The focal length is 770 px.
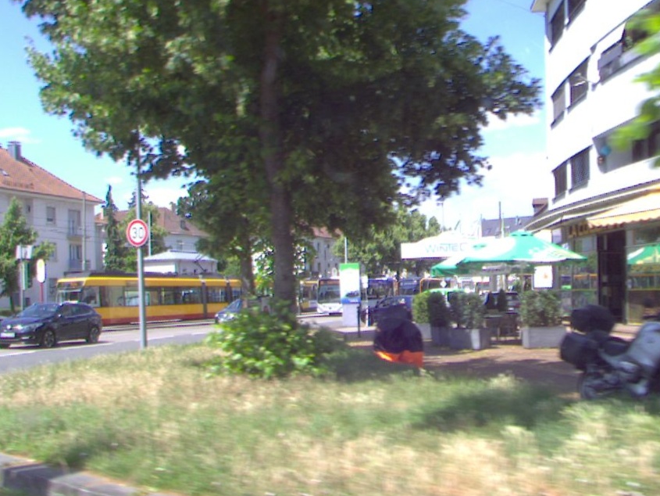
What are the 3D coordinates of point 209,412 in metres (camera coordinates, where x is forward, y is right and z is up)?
(7.33, -1.12, -1.50)

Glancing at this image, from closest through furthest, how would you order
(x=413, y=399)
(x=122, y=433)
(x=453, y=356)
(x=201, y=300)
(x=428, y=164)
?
(x=122, y=433)
(x=413, y=399)
(x=428, y=164)
(x=453, y=356)
(x=201, y=300)

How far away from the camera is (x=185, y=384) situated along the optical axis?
377 inches

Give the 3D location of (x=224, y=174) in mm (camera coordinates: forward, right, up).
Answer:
(12527, -1633, 1104)

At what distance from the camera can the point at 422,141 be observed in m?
9.80

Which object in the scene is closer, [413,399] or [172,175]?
[413,399]

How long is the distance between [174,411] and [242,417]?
0.97 meters

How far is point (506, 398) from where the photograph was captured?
23.3 feet

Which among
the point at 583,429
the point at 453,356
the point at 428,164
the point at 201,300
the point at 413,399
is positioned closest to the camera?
the point at 583,429

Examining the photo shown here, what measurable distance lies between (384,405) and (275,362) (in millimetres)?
2564

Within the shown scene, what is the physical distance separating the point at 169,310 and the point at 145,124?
4390 cm

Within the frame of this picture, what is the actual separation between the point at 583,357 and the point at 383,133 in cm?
354

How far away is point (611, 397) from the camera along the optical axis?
7.09 m

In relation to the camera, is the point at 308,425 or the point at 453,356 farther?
the point at 453,356

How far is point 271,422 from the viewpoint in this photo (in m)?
6.49

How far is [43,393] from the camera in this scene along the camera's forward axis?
878 centimetres

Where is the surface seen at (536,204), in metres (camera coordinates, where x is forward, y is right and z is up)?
(71.27, 19.63, 3.94)

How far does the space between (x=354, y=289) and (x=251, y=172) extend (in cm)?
2752

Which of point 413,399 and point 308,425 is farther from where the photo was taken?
point 413,399

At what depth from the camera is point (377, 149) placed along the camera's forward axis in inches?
444

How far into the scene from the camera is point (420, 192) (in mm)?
12638

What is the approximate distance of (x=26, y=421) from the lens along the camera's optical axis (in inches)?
274

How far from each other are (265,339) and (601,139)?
1617 cm
